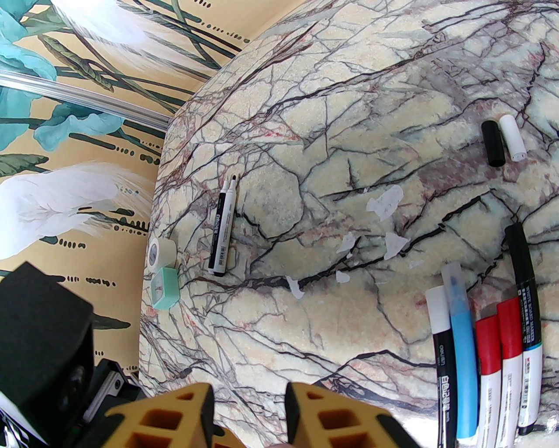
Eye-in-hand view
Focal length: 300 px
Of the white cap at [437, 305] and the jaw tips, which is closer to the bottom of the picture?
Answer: The jaw tips.
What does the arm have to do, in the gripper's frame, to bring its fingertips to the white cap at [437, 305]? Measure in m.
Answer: Right by 0.122 m, down by 0.035 m, forward by 0.061 m.
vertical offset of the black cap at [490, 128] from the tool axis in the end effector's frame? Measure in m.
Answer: Up by 0.081 m.
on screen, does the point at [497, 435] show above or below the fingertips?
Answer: Below.
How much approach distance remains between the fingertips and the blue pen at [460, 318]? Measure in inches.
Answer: 1.7 in.
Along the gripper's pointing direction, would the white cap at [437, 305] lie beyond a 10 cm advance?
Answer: No.
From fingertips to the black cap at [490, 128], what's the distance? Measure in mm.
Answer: 208 mm.
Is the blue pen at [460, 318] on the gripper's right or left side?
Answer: Right.
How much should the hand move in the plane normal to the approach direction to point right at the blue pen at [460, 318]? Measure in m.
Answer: Right by 0.132 m, down by 0.033 m.
